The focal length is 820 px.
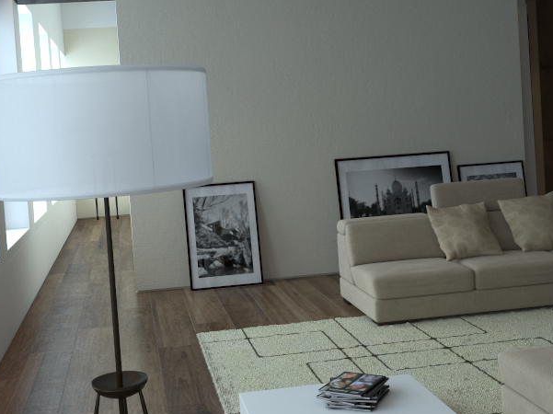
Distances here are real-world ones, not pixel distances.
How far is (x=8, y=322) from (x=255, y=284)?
249cm

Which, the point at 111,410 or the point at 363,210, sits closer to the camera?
the point at 111,410

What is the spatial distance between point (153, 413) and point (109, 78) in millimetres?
2690

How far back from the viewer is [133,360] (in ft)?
18.2

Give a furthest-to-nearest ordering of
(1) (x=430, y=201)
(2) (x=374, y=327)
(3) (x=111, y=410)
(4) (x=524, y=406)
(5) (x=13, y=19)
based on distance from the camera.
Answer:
(1) (x=430, y=201)
(5) (x=13, y=19)
(2) (x=374, y=327)
(3) (x=111, y=410)
(4) (x=524, y=406)

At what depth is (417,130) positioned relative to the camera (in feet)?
26.9

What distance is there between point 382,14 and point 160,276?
133 inches

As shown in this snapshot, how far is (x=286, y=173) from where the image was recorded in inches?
315

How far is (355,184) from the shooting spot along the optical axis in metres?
8.07

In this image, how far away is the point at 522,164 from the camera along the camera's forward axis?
8.41 metres

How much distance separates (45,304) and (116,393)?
17.1ft

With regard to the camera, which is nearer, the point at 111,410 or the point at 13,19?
the point at 111,410

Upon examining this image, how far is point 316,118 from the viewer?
8.00 metres

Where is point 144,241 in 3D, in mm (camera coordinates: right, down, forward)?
(-1270, 330, 7796)

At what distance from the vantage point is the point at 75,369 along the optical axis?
5.40 metres

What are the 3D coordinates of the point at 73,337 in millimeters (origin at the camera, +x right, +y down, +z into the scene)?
(-1559, 996, 6252)

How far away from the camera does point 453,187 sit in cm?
676

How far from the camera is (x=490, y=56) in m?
8.28

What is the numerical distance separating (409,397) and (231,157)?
4279 millimetres

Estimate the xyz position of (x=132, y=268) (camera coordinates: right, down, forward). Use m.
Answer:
(-1.64, 0.69, 9.24)

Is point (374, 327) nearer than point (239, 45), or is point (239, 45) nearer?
point (374, 327)

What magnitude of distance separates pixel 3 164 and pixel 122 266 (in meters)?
7.15

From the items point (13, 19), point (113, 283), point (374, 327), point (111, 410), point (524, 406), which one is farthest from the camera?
point (13, 19)
